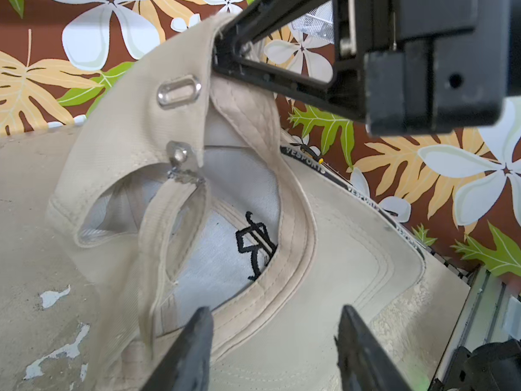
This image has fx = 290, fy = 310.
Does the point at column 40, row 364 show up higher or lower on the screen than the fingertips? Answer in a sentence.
In the photo, the point at column 40, row 364 appears lower than the fingertips.

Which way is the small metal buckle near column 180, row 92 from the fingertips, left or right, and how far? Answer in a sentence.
The left/right gap between the gripper fingers and the small metal buckle near column 180, row 92 measures 4.4 cm left.

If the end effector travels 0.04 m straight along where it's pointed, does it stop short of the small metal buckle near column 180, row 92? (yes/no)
Yes.

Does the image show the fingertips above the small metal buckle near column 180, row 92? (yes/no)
No.

